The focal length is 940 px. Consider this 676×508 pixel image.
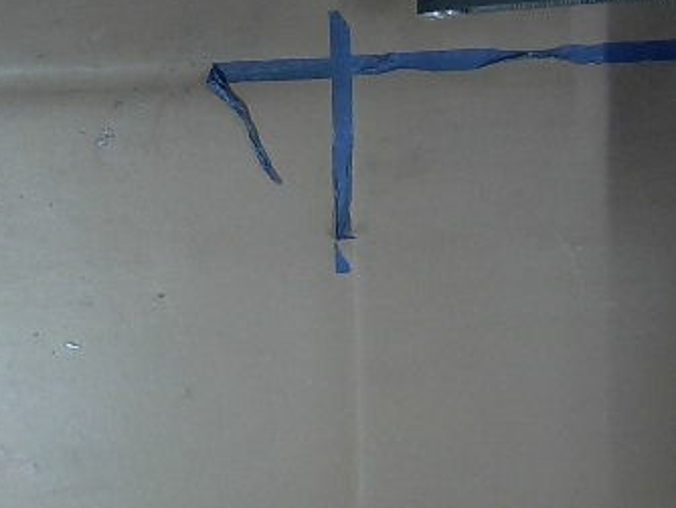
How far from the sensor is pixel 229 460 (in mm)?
485

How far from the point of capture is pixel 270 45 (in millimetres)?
459

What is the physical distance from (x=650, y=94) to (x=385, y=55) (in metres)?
0.130

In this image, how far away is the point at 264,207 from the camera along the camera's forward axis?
470 mm

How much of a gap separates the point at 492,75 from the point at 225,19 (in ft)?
0.436

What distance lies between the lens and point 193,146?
464 millimetres

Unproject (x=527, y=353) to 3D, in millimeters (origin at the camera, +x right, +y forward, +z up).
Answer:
(95, 486, -50)

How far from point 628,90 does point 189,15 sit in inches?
8.51

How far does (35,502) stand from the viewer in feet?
1.583

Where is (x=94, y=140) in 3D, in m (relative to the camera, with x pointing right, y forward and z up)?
(-0.121, 0.460, 0.057)

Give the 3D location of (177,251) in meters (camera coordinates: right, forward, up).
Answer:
(-0.081, 0.470, 0.001)

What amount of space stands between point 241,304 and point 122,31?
0.484ft

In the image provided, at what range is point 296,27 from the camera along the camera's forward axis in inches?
18.07

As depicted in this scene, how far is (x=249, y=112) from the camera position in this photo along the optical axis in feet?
1.519

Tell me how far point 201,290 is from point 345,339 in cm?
7.7

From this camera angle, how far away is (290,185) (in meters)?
0.469

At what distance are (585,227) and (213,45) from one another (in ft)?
0.671

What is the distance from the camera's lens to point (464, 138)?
0.471 meters
